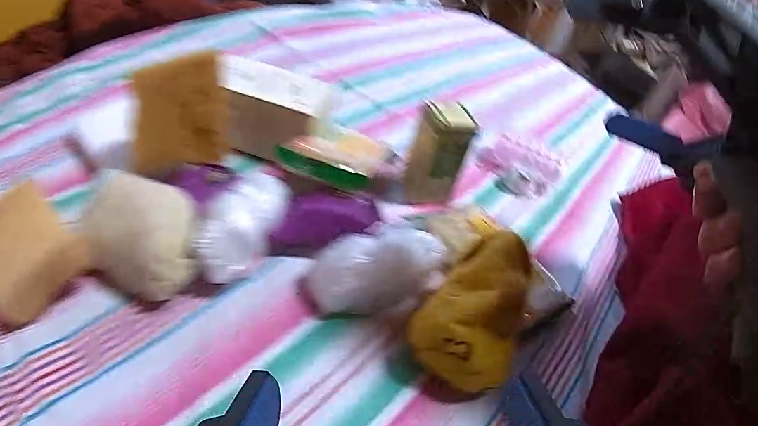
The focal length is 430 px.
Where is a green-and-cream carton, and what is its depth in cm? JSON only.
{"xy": [438, 150], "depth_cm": 27.4}
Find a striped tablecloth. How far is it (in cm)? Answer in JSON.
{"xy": [374, 51], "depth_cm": 46.6}
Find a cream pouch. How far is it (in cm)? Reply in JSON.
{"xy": [140, 233], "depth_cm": 18.6}
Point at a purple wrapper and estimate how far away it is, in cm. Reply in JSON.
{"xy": [319, 216], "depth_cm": 23.9}
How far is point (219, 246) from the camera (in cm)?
20.4
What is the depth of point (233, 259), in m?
0.212
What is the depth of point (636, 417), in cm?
17.5
